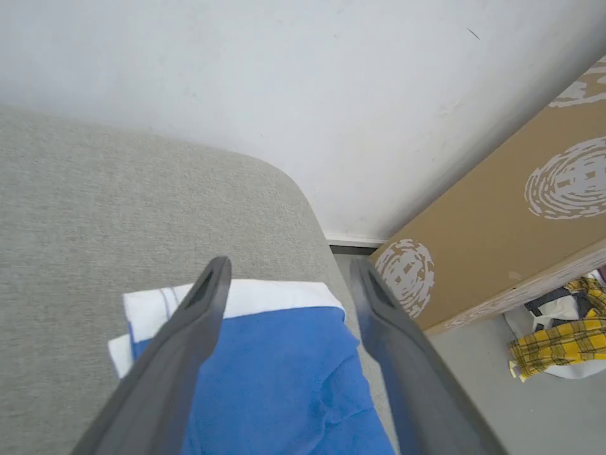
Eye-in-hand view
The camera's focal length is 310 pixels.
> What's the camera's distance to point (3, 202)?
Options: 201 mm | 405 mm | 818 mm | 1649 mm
201 mm
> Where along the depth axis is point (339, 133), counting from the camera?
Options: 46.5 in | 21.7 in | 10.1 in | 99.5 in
21.7 in
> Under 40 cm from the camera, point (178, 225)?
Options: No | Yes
Yes
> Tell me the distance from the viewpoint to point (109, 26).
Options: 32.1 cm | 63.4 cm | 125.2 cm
32.1 cm
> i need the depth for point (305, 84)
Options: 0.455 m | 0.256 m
0.455 m
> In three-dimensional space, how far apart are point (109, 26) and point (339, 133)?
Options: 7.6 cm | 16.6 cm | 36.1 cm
36.1 cm
